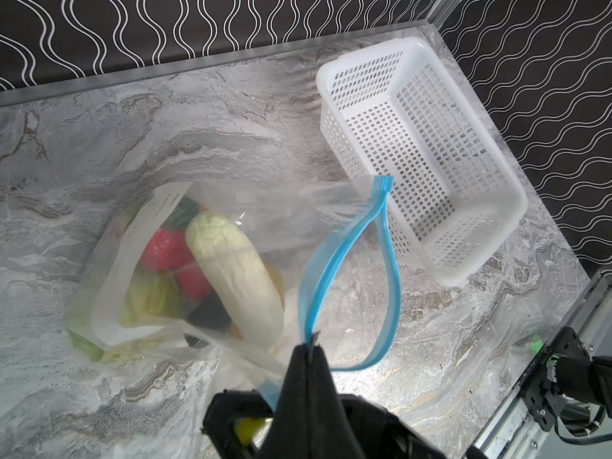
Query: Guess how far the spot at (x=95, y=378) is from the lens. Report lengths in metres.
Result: The camera is 0.299 m from the spot at (x=95, y=378).
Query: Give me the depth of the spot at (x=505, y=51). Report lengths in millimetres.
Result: Looks like 588 mm.
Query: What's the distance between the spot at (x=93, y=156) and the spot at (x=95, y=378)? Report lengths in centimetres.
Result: Straight line: 25.5 cm.
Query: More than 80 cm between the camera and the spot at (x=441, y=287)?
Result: No
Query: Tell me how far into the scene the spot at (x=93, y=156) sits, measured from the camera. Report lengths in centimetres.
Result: 34.4 cm from the camera.
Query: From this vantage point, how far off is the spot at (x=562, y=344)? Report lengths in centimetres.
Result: Estimated at 50.5 cm.
